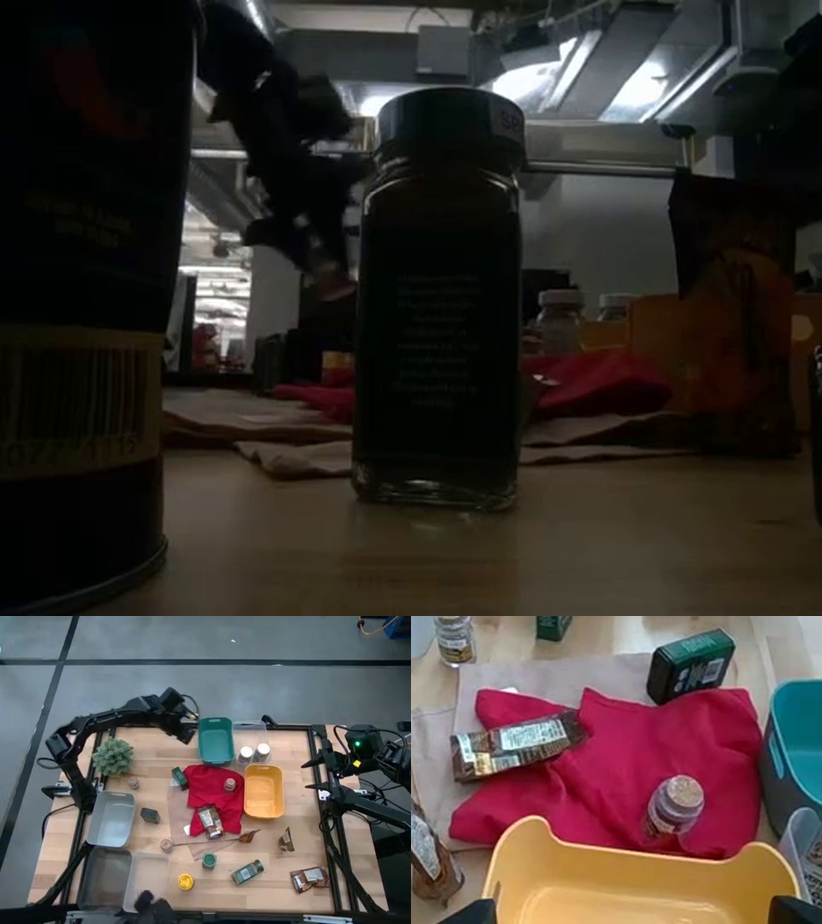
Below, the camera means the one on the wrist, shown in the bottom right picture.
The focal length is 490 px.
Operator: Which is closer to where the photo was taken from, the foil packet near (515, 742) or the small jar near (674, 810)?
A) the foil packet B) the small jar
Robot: B
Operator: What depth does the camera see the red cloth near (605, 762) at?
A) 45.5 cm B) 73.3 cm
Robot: A
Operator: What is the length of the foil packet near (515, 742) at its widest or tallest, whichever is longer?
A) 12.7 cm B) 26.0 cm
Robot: A
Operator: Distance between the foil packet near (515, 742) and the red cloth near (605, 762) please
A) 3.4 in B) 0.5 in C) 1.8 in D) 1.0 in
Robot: A
